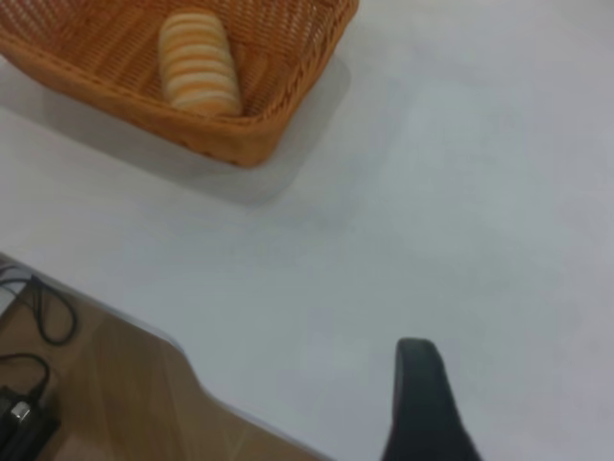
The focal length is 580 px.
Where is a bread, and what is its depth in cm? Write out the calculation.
Position in the image: (198, 62)
Opposite edges: (160, 71), (232, 60)
Size in the image = √((232 - 160)² + (71 - 60)²) = 73 px
Actual size ≈ 6.3 cm
Depth = focal length × actual size / size in the image = 580 × 6.3 / 73 = 50.1 cm
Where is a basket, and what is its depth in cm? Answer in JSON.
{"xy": [231, 140], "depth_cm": 43.8}
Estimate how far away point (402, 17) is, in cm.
62.0
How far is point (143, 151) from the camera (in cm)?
51.5
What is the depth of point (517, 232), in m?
0.495
